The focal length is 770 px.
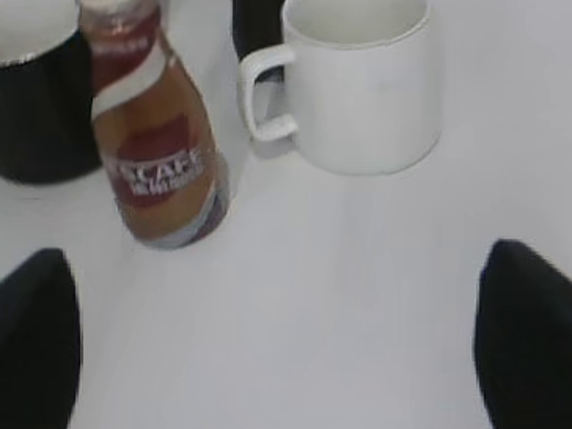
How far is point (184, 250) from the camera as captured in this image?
0.401m

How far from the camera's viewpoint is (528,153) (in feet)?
1.391

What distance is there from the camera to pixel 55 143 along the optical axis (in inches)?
16.98

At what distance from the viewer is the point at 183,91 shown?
35.2 cm

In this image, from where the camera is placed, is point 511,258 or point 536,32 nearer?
point 511,258

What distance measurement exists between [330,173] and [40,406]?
33.6cm

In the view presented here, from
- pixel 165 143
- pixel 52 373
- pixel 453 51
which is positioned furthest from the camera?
pixel 453 51

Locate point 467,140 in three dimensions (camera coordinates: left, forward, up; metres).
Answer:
(-0.103, 0.437, 0.042)

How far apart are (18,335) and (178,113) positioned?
263 millimetres

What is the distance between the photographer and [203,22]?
1.854 ft

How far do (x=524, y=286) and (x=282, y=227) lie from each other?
0.305m

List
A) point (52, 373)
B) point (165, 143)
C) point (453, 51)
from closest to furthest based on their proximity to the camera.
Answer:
point (52, 373)
point (165, 143)
point (453, 51)

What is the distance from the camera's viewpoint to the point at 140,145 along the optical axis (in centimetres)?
35.1

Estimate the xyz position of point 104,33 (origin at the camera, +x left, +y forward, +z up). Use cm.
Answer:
(7.7, 32.2, 7.7)

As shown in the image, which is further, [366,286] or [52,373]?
[366,286]

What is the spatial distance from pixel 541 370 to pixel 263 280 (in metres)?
0.287

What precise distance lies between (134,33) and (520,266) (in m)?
0.252

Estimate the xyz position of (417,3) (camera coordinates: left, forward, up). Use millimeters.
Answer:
(-70, 404, 112)

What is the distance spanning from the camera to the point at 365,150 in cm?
41.2

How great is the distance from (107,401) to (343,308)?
0.112m

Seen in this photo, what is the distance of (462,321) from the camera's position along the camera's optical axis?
0.354 metres

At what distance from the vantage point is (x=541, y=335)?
0.320 ft
